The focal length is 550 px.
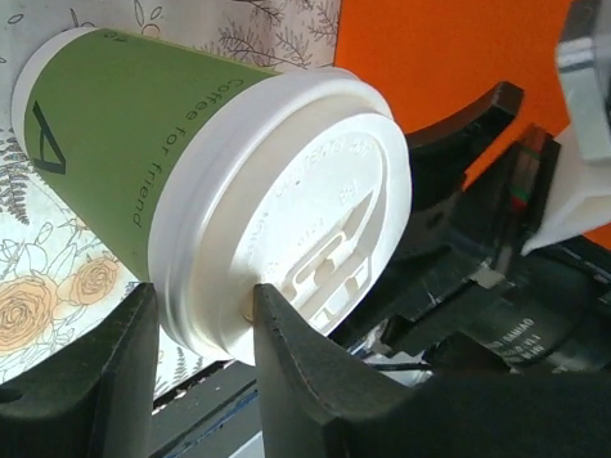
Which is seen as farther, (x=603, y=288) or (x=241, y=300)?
(x=603, y=288)

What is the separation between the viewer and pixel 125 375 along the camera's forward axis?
0.290 feet

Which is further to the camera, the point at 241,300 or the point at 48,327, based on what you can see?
the point at 48,327

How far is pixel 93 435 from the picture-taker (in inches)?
2.61

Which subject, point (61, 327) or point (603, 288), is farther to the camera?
point (61, 327)

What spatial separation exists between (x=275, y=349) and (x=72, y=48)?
135mm

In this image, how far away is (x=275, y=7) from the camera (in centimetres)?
28.2

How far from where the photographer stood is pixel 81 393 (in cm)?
7.0

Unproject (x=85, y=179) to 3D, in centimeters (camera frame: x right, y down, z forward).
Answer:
(-6.4, -1.4, 15.4)

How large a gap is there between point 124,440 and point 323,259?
0.086 m

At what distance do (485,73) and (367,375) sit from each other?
0.260 metres

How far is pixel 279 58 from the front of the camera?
304mm

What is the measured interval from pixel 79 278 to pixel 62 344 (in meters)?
0.037

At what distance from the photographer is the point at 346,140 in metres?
0.140

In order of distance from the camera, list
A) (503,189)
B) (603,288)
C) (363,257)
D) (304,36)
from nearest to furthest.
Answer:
1. (363,257)
2. (503,189)
3. (603,288)
4. (304,36)

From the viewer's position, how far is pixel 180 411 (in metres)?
0.381

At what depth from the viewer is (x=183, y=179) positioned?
122mm

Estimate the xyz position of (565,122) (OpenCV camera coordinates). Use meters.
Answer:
(0.126, -0.053, 0.295)

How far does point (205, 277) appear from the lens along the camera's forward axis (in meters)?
0.127

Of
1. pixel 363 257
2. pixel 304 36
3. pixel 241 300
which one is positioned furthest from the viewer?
pixel 304 36

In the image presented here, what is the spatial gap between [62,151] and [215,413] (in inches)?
12.32

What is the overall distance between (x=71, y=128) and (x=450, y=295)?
143 millimetres

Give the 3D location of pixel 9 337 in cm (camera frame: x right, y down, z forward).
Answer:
(-13.2, 4.9, 23.0)
